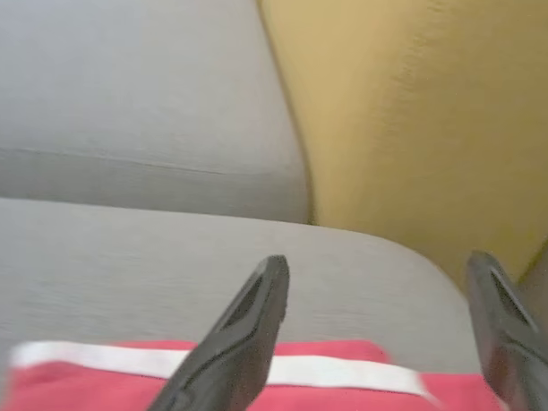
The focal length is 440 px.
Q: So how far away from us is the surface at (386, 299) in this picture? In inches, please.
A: 13 inches
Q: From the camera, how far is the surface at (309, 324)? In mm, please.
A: 285 millimeters
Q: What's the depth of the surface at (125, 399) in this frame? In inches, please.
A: 8 inches
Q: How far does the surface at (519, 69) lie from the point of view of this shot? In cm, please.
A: 38 centimeters
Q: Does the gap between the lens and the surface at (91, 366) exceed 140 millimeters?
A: Yes
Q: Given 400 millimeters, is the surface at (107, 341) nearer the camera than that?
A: Yes
